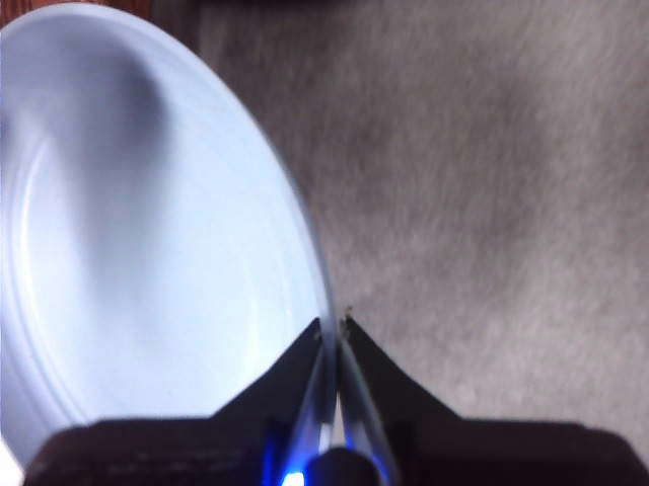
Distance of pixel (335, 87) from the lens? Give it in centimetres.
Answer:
24.6 cm
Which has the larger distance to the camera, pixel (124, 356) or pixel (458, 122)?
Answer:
pixel (458, 122)
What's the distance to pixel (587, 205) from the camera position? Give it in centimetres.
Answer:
19.2 cm
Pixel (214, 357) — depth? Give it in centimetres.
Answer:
16.2 cm
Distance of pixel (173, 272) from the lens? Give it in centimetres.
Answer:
16.6 cm
